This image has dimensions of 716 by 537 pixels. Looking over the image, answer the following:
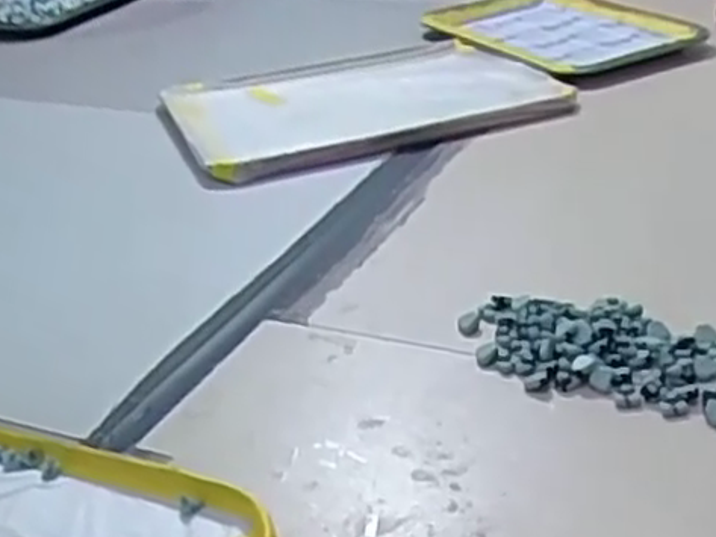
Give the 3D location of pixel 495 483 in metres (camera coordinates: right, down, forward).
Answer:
(0.059, 0.091, 0.436)

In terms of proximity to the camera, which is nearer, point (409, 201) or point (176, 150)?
point (409, 201)

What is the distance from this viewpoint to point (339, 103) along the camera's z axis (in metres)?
0.90

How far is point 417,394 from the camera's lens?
49.9 cm

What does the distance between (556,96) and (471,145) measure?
103mm

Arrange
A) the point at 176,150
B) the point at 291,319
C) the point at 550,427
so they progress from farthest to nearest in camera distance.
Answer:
the point at 176,150
the point at 291,319
the point at 550,427

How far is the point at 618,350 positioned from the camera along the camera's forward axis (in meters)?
0.51

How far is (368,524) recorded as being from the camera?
16.60 inches

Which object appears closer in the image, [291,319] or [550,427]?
[550,427]

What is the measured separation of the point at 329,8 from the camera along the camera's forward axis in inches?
48.92

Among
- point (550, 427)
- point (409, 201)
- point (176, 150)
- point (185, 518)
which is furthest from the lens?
point (176, 150)

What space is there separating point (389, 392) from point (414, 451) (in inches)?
1.70

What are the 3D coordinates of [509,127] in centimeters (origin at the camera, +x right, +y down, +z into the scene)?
(12.0, -11.2, 80.8)

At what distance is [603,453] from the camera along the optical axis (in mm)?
455

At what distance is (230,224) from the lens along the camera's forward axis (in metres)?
0.81

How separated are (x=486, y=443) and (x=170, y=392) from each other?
161 mm

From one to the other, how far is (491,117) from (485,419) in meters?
0.39

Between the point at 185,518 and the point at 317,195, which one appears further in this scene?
the point at 317,195

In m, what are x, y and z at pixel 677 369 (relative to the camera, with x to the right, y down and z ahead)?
(0.155, 0.049, 0.492)

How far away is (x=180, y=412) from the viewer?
19.51 inches

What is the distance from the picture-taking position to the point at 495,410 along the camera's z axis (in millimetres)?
487

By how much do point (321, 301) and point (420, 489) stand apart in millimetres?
174

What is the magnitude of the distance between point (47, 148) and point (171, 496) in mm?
585
